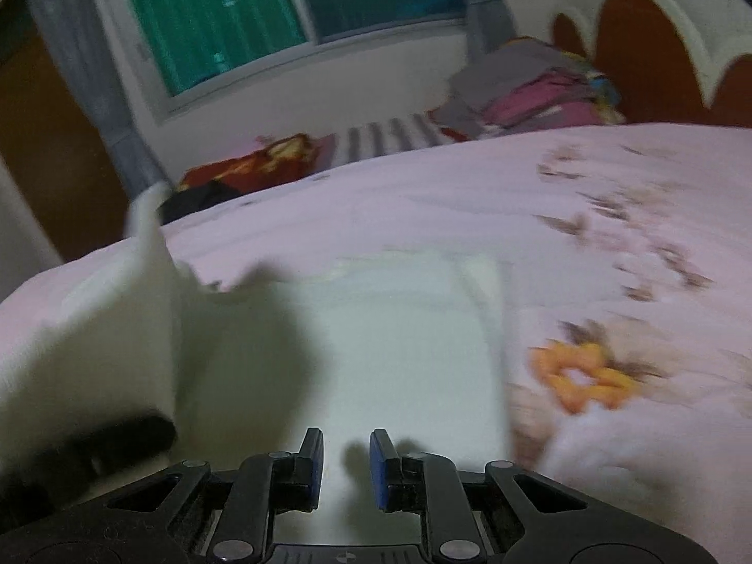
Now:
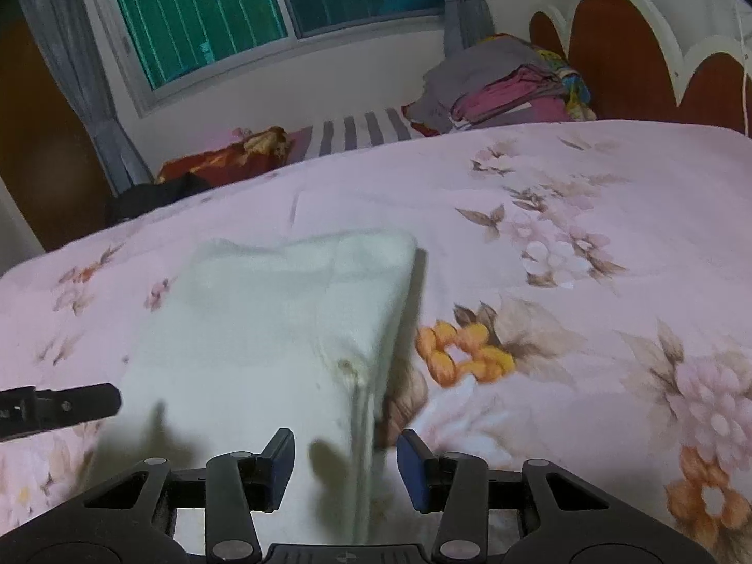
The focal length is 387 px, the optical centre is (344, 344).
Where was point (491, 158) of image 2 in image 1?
[558, 163]
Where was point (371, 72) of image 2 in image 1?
[394, 77]
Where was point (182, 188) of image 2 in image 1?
[209, 195]
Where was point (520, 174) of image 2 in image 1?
[592, 179]
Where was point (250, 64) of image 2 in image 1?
[271, 70]
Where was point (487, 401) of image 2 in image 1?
[615, 428]
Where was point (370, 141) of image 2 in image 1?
[399, 146]
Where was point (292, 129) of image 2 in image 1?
[317, 136]
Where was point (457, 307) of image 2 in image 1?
[563, 324]
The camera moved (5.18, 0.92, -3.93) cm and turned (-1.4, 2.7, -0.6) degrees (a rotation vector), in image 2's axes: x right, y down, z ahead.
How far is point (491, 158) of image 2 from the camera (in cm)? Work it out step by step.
In image 1: (558, 163)
Lens distortion: too large to triangulate
Depth ≈ 40.3 cm
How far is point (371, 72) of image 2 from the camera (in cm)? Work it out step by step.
In image 1: (394, 77)
Lens distortion: too large to triangulate
Depth ≈ 151.3 cm
